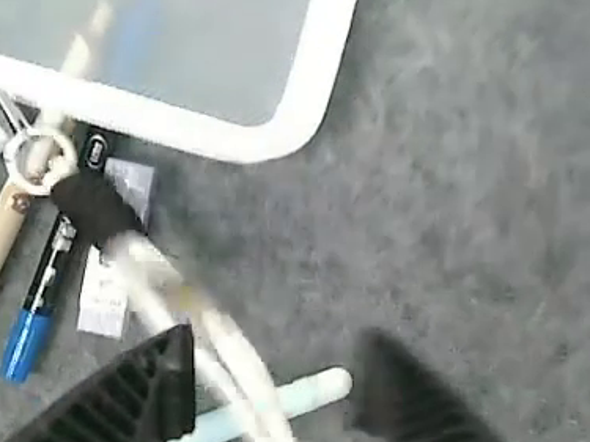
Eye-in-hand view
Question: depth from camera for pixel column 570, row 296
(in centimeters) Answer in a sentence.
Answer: The distance from the camera to pixel column 570, row 296 is 28.3 cm.

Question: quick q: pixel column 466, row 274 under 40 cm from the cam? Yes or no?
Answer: yes

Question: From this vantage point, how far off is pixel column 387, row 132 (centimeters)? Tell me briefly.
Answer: Pixel column 387, row 132 is at a depth of 26.5 cm.

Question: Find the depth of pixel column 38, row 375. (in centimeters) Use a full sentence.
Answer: The camera's distance to pixel column 38, row 375 comes out to 24.6 cm.

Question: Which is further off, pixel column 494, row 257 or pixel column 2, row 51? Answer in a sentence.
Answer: In terms of distance to the camera, between pixel column 494, row 257 and pixel column 2, row 51 the larger belongs to pixel column 494, row 257.

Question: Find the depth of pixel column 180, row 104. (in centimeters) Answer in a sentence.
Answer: Pixel column 180, row 104 appears at a camera distance of 25.0 cm.

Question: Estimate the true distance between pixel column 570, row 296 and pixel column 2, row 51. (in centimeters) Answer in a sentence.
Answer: The real-world distance between pixel column 570, row 296 and pixel column 2, row 51 is approximately 22.8 cm.

